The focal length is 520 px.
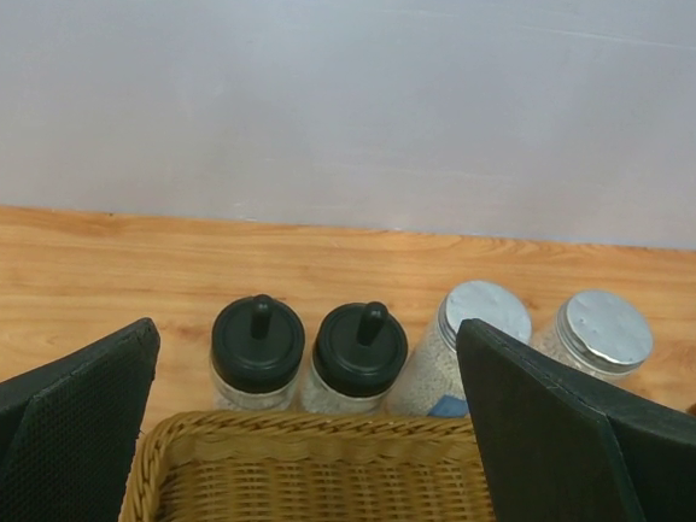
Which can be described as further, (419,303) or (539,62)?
(419,303)

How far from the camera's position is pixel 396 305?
0.51m

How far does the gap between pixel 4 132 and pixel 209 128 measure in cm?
17.7

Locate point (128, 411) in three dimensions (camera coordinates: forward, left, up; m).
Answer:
(0.121, 0.053, -0.036)

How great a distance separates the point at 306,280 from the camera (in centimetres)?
50.8

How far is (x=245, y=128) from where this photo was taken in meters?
0.45

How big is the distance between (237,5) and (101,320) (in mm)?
280

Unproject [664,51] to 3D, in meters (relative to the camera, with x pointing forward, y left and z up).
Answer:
(0.431, -0.251, 0.168)

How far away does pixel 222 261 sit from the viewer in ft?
1.65

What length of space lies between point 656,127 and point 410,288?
26.7 centimetres

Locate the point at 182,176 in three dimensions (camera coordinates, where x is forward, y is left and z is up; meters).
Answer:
(0.484, 0.158, 0.080)

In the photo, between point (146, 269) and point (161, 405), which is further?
point (146, 269)

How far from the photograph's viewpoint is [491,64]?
425 millimetres

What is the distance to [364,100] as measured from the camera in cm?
44.0

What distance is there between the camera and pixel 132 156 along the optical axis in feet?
1.51

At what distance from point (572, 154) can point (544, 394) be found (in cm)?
46.3

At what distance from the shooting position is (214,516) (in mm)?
356

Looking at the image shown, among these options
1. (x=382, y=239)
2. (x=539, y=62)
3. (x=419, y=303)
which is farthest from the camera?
(x=382, y=239)

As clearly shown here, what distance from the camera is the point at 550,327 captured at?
364 millimetres

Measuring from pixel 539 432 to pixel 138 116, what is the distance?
42.1 centimetres

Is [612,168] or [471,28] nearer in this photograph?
[471,28]

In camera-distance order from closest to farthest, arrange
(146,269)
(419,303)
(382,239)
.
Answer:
(146,269) → (419,303) → (382,239)

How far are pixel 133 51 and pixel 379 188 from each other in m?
0.25
